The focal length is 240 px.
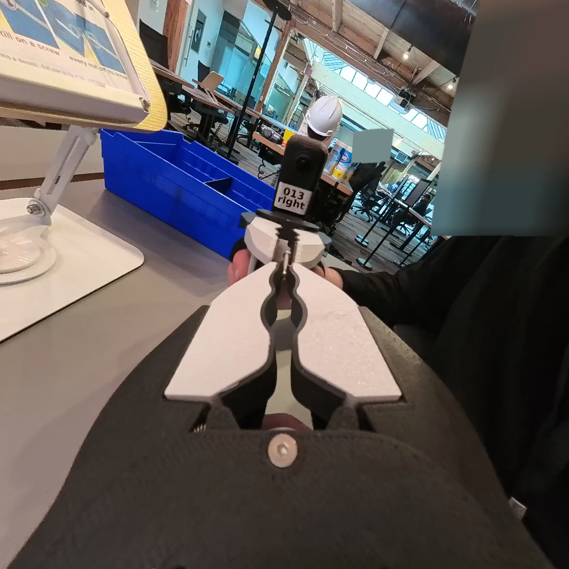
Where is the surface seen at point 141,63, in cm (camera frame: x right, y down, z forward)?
(-16.0, -24.7, 26.7)

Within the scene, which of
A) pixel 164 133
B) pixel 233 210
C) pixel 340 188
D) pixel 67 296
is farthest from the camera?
pixel 340 188

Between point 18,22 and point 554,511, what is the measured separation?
48.8cm

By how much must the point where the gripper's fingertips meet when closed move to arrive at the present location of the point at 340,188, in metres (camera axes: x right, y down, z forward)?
(0.371, -0.627, 1.444)

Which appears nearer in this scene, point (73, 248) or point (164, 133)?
point (73, 248)

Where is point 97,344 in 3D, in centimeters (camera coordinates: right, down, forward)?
(-17.0, 5.5, 21.7)

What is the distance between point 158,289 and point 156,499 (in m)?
0.292

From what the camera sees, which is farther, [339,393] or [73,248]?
[73,248]

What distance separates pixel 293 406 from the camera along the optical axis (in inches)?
10.33

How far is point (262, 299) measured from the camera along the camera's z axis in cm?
9.7

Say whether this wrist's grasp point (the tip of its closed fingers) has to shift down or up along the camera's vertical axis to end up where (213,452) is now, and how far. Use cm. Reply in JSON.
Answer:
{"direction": "down", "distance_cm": 4.4}

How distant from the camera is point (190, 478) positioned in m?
0.045

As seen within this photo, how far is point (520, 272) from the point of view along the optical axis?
0.250 m

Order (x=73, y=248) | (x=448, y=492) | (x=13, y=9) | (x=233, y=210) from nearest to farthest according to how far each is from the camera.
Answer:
(x=448, y=492), (x=13, y=9), (x=73, y=248), (x=233, y=210)

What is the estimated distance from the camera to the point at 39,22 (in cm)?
17.1

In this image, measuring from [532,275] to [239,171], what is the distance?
0.520 meters

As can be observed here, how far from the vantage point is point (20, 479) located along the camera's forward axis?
0.465ft

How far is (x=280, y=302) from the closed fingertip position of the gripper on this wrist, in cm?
10.9

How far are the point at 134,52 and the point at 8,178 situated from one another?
0.244 metres

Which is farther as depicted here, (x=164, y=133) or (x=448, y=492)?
(x=164, y=133)

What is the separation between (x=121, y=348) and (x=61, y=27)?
0.865 ft

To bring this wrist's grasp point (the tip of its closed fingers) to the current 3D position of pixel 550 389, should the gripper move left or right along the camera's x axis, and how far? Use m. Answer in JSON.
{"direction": "right", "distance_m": 0.212}

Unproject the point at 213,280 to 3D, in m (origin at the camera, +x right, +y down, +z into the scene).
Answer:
(-0.107, -0.006, 0.360)

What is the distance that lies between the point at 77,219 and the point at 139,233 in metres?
0.072

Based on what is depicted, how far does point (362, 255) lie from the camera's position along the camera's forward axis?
3503 mm

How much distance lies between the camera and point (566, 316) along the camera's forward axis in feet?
0.660

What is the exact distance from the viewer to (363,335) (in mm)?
81
